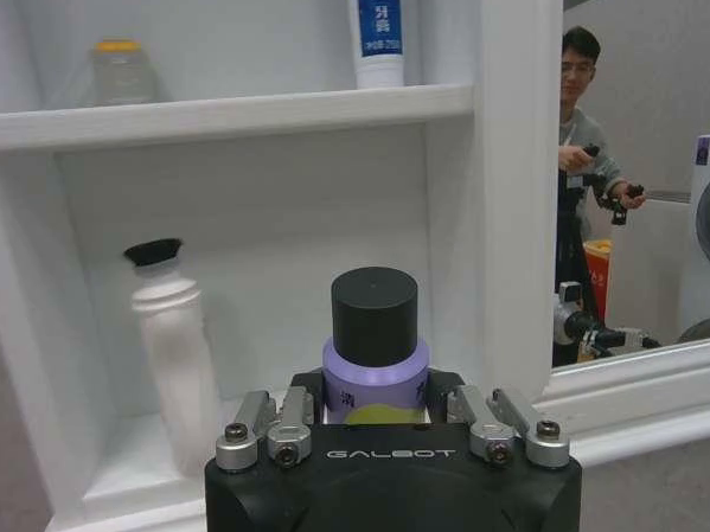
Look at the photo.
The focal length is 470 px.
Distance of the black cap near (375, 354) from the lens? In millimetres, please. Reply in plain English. About 184 mm.
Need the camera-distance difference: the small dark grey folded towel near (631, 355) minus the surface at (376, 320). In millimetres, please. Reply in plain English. The camera can't see the small dark grey folded towel from here.
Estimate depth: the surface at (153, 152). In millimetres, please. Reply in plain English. I'd say 326 mm.
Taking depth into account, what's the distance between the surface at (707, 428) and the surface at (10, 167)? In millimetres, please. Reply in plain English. Estimated: 496 mm.
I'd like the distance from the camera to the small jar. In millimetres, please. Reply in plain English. 301 mm from the camera.
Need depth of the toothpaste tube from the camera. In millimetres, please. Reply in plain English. 294 mm, roughly.
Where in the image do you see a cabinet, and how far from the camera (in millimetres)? (219, 114), 263 mm
